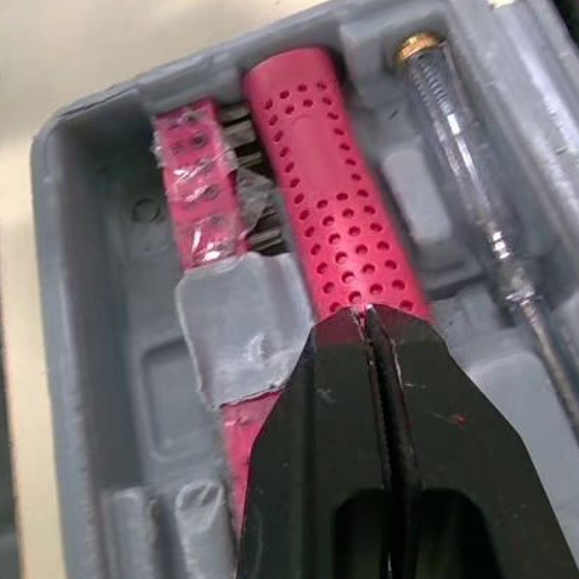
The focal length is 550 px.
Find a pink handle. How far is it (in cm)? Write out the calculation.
Location: (329, 184)
Edge pixels: (286, 211), (372, 179)
Span in the image = √((372 - 286)² + (211 - 179)²) = 92 px
True span ≈ 2.1 cm
Distance = focal length × true span / span in the image = 550 × 2.1 / 92 = 12.6 cm
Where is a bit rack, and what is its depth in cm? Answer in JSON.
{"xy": [196, 184], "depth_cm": 13.0}
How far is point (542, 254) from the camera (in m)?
0.109
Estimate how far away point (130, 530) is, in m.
0.110
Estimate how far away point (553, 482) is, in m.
0.095
